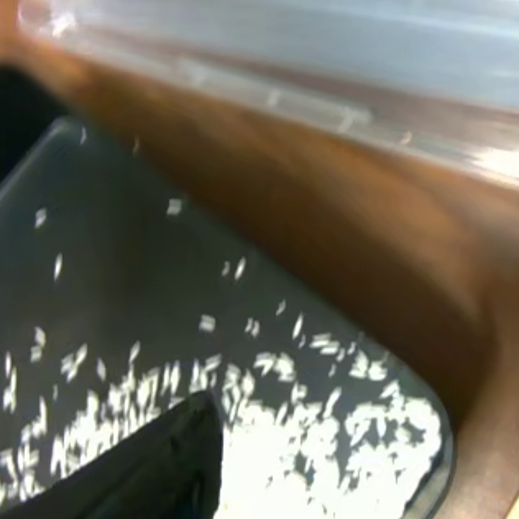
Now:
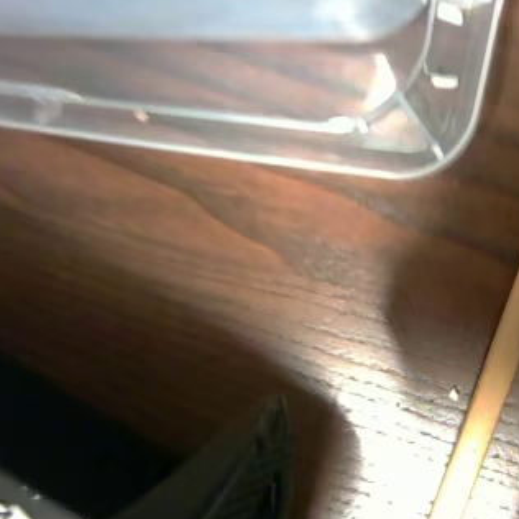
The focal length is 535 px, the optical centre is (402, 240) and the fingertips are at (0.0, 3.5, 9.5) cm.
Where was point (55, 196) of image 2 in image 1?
[330, 178]
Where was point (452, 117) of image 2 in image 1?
out of view
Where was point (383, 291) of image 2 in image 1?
out of view
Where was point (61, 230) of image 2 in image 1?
[327, 200]
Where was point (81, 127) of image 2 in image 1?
[363, 137]
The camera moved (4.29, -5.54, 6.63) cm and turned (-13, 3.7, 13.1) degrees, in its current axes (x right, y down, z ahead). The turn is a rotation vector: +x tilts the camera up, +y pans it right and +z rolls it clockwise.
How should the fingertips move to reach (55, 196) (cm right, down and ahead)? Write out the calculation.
Same point in image 1: (330, 178)
Lens distortion: small
Without the rotation = (330, 178) rotated by (13, -3.7, -13.1) degrees = (263, 73)
Shift in x = 263 - 55 = 208 px
Pixels from centre = 263 - 402 = -139 px
Depth = (focal length * move right - pixels from centre * move ahead) / shift = (535 * 4.29 - (-139) * 6.63) / 208 = (2295.15 - (-921.57)) / 208 = 3216.72 / 208 = 15.5 cm
Right of the camera = (x - centre x) * depth / focal length = (55 - 402) * 15.5 / 535 = -10.1 cm
Down from the camera = (y - centre y) * depth / focal length = (196 - 240) * 15.5 / 535 = -1.3 cm
Offset = (right, down, depth) - fingertips = (-10.1, -1.3, 15.5) - (0.0, 3.5, 9.5) = (-10.1, -4.8, 6.0) cm
Would the fingertips close on that exact spot? no
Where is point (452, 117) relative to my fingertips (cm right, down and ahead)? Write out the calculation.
Same point in image 1: out of view, so can't triangulate
Depth by eye ~ 12.7 cm
Right of the camera = (x - centre x) * depth / focal length = (452 - 402) * 12.7 / 535 = 1.2 cm
Down from the camera = (y - centre y) * depth / focal length = (117 - 240) * 12.7 / 535 = -2.9 cm
Offset = (right, down, depth) - fingertips = (1.2, -2.9, 12.7) - (0.0, 3.5, 9.5) = (1.2, -6.4, 3.2) cm
Would the fingertips close on that exact spot? no
